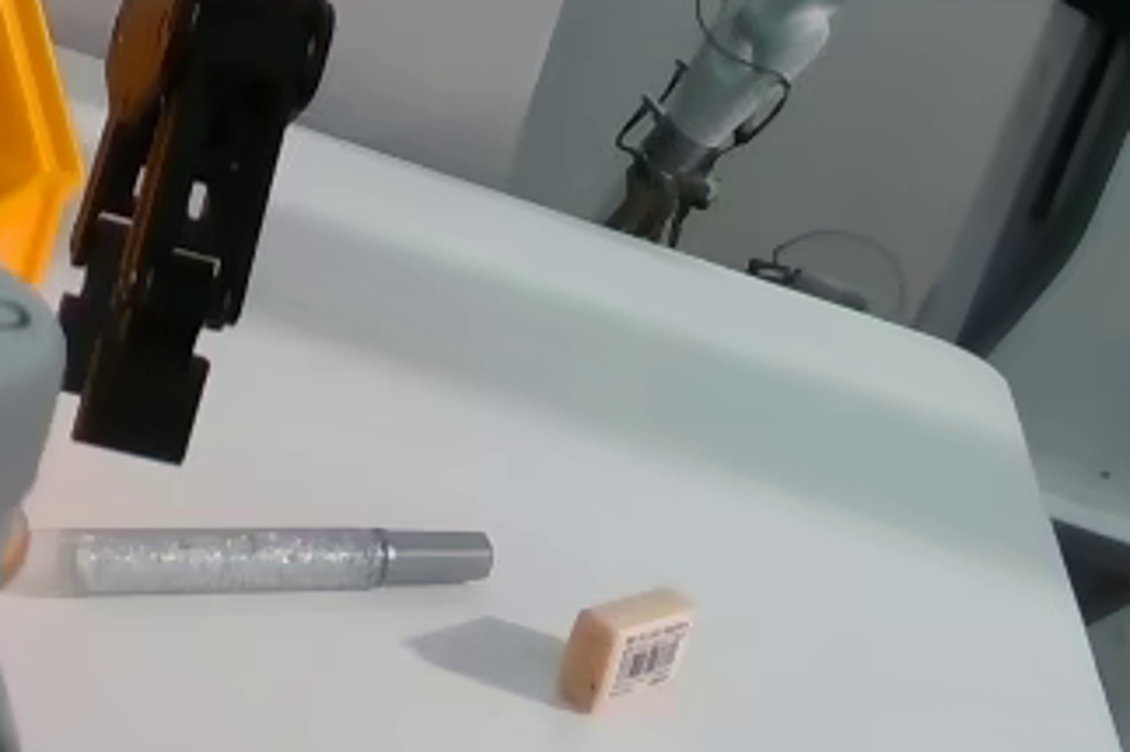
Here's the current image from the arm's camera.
Pick the item nearer the photo's left edge: the glue or the eraser? Return JSON. -> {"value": "the glue"}
Seen from the camera, does reaching the eraser from its left put the hand between the glue and the eraser? Return JSON. -> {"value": "yes"}
